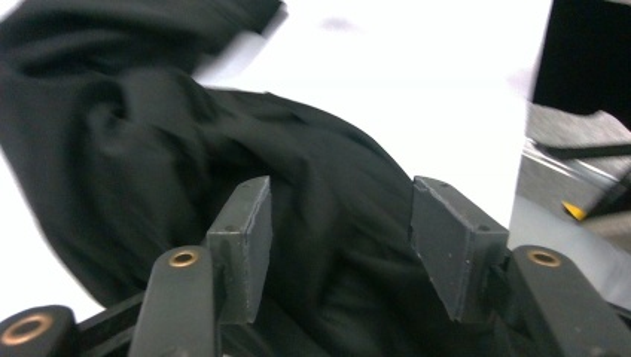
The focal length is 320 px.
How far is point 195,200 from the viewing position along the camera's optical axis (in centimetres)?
16.2

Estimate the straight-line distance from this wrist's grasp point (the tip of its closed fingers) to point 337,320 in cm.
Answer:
6.6

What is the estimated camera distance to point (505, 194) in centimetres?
20.8

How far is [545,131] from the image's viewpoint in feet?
4.089

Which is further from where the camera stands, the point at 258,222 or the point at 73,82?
the point at 73,82

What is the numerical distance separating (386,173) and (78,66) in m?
0.201

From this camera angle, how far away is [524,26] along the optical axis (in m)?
0.323

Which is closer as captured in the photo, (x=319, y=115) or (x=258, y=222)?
(x=258, y=222)

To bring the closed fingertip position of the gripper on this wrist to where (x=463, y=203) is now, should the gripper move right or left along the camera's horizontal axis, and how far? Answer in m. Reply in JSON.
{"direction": "right", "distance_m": 0.030}

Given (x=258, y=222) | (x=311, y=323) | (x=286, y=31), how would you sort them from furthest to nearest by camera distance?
(x=286, y=31), (x=311, y=323), (x=258, y=222)

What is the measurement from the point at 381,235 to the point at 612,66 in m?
1.216

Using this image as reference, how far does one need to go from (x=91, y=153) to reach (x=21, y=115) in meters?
0.050

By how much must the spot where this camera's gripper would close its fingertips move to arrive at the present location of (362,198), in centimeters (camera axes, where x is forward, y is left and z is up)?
(6.8, -1.7, -0.4)

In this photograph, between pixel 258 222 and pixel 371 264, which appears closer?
pixel 258 222

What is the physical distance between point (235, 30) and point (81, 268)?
0.186 m

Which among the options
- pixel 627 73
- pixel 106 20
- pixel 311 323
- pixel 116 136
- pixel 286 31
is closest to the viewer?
pixel 311 323

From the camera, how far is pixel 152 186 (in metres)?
0.152

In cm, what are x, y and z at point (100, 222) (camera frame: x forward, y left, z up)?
(15.5, 10.4, -2.1)

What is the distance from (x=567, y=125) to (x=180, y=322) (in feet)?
5.338

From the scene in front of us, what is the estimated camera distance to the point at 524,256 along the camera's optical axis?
6.7cm

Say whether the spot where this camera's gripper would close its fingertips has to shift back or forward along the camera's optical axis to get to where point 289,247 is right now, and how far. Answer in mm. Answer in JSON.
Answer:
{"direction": "forward", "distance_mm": 48}

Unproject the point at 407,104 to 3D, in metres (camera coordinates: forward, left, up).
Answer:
(0.237, -0.068, 0.054)

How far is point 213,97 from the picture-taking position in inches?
8.02

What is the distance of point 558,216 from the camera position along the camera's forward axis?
0.266m

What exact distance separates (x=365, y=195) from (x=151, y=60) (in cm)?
16.4

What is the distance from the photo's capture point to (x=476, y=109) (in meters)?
0.246

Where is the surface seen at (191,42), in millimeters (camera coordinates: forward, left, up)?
(218, 84, 93)
